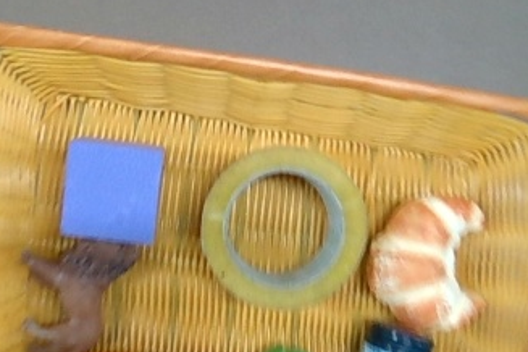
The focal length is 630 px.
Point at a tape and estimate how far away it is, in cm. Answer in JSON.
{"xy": [283, 228], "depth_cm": 46.0}
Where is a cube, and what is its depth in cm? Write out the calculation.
Location: (113, 191)
Opposite edges: (106, 241), (117, 141)
Apparent size = √((117 − 106)² + (241 − 141)²) = 101 px
Actual size ≈ 6.3 cm
Depth = focal length × actual size ÷ apparent size = 630 × 6.3 ÷ 101 = 39.3 cm
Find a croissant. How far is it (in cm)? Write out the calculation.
Location: (427, 260)
Opposite edges: (421, 334), (426, 197)
Apparent size = √((426 − 421)² + (334 − 197)²) = 137 px
Actual size ≈ 9.8 cm
Depth = focal length × actual size ÷ apparent size = 630 × 9.8 ÷ 137 = 45.1 cm
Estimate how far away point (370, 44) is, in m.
0.450
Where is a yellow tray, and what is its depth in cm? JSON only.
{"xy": [260, 70], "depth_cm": 38.1}
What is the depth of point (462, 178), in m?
0.455
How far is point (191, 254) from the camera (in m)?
0.460
